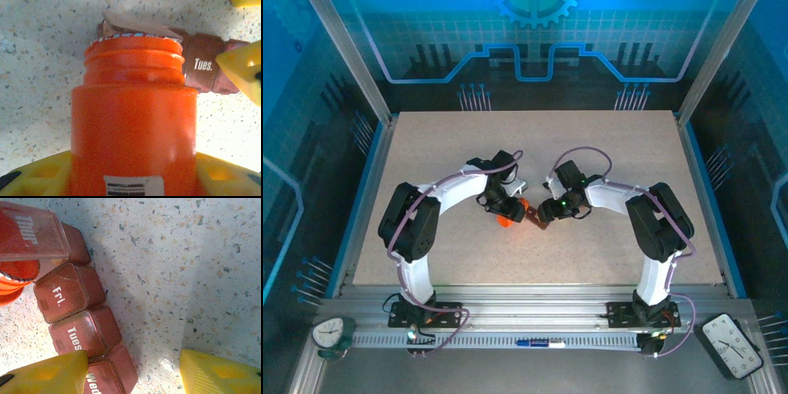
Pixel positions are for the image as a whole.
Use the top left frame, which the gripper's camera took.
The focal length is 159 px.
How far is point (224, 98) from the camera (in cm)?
15.5
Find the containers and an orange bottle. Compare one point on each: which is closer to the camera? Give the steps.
Containers: at (203, 65), depth ≈ 10.8 cm
Orange bottle: at (132, 114), depth ≈ 4.7 cm
Comparison: 4.7 < 10.8
Closer to the camera: orange bottle
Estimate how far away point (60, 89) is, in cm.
10.7
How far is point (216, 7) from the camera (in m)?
0.122
